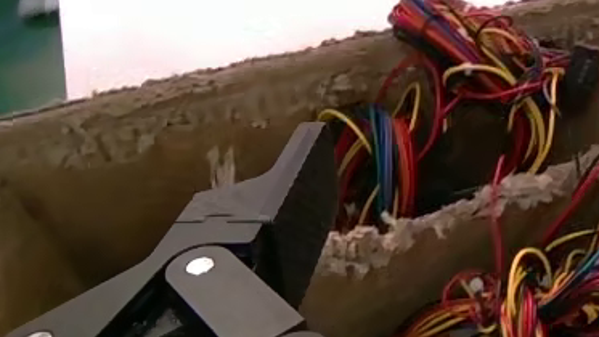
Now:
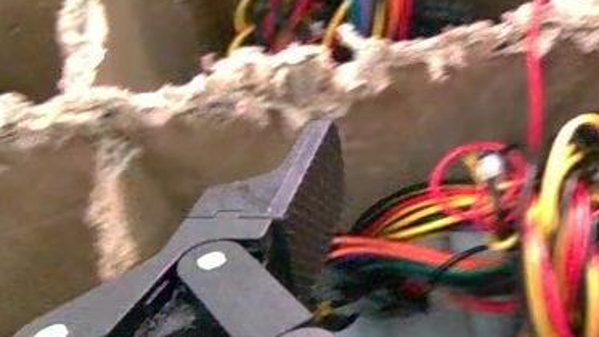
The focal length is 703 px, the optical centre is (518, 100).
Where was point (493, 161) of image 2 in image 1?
[477, 281]
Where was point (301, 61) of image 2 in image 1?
[362, 236]
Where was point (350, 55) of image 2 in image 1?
[389, 229]
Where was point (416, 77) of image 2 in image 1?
[428, 238]
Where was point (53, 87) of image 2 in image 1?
hidden
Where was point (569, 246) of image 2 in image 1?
[524, 322]
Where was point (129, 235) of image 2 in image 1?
out of view
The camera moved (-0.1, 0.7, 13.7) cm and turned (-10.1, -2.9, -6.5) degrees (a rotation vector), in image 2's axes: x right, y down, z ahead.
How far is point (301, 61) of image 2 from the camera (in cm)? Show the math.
In image 1: (362, 236)
Lens distortion: small
With the camera's turn undone = (362, 236) rotated by (10.1, 2.9, 6.5) degrees = (394, 94)
Disparity in x = 394 - 301 = 93 px
Pixels from centre = 394 - 518 = -124 px
Depth = (focal length * move right - pixels from centre * move ahead) / disparity = (703 * (-0.1) - (-124) * 13.7) / 93 = (-70.3 - (-1698.8)) / 93 = 1628.5 / 93 = 17.5 cm
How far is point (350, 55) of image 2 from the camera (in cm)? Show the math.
In image 1: (389, 229)
Lens distortion: small
With the camera's turn undone = (389, 229) rotated by (10.1, 2.9, 6.5) degrees = (421, 90)
Disparity in x = 421 - 350 = 71 px
Pixels from centre = 421 - 518 = -97 px
Depth = (focal length * move right - pixels from centre * move ahead) / disparity = (703 * (-0.1) - (-97) * 13.7) / 71 = (-70.3 - (-1328.9)) / 71 = 1258.6 / 71 = 17.7 cm
